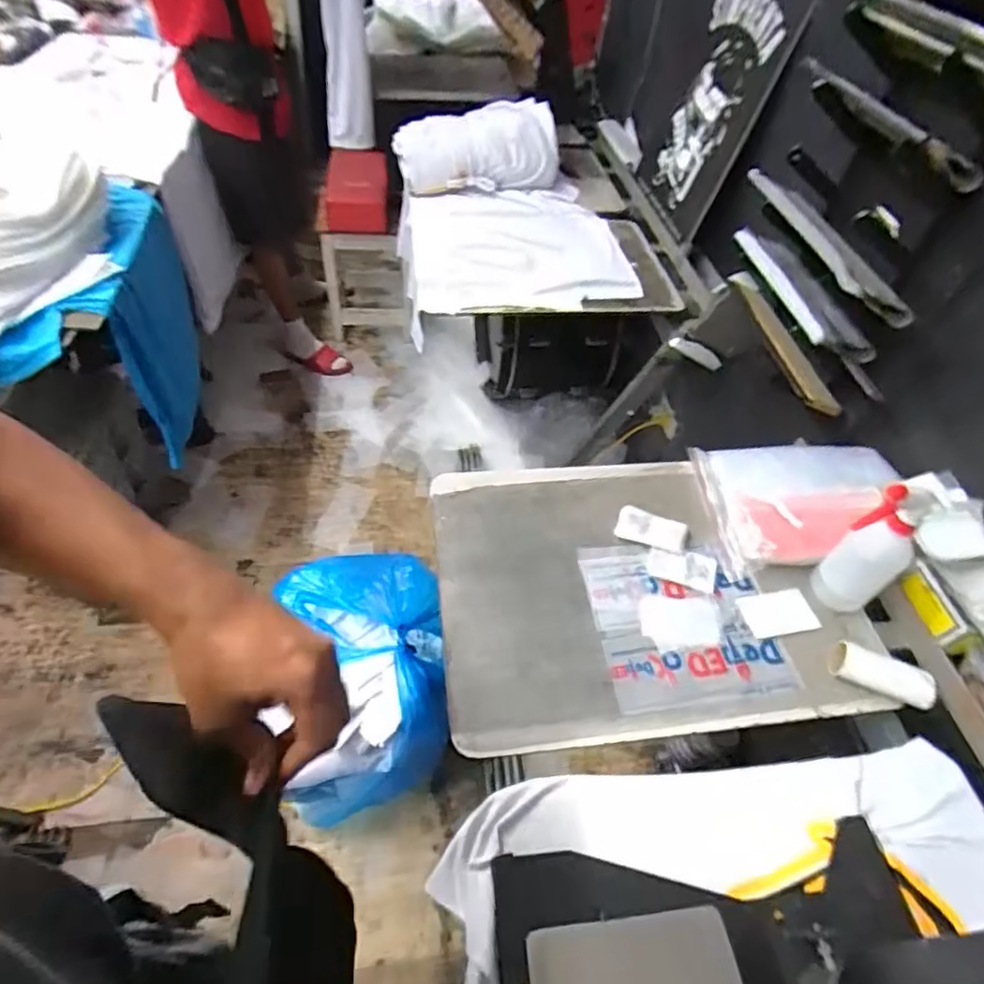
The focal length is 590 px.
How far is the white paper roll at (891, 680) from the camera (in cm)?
69.8
